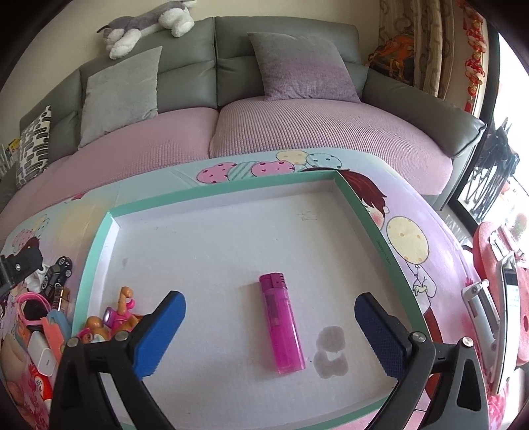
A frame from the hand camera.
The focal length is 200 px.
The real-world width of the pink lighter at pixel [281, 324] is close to twenty millimetres.
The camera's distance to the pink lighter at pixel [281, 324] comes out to one hundred thirty-nine millimetres.
